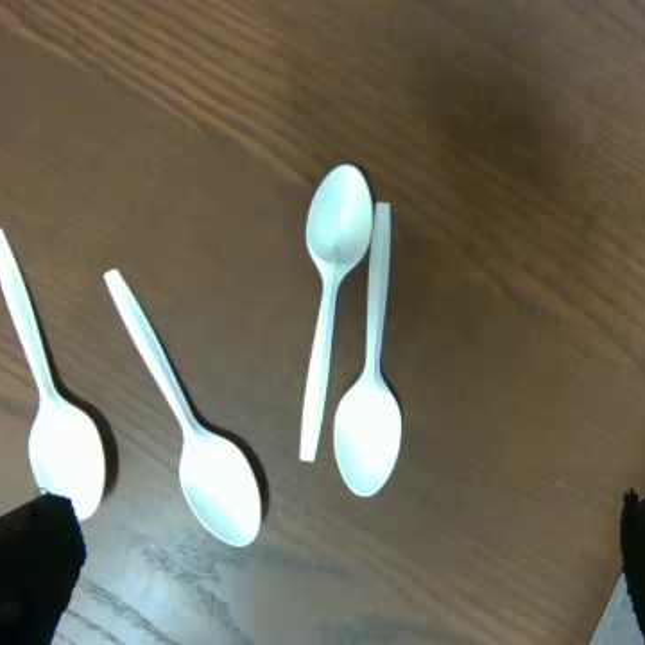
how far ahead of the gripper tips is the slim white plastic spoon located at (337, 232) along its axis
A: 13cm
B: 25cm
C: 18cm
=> B
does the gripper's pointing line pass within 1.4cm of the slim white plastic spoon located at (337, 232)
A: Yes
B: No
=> B
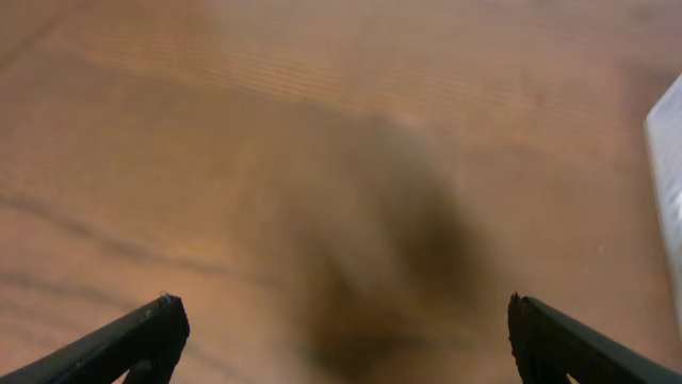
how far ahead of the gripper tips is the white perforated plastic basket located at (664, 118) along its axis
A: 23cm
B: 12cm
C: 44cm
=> A
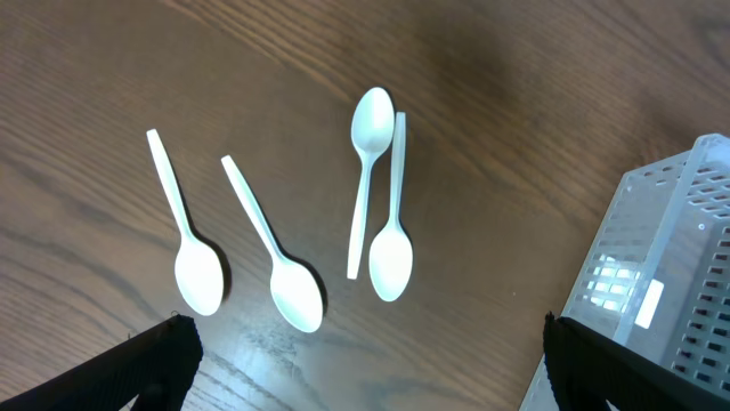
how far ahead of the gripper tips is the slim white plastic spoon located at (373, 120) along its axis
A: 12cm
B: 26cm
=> B
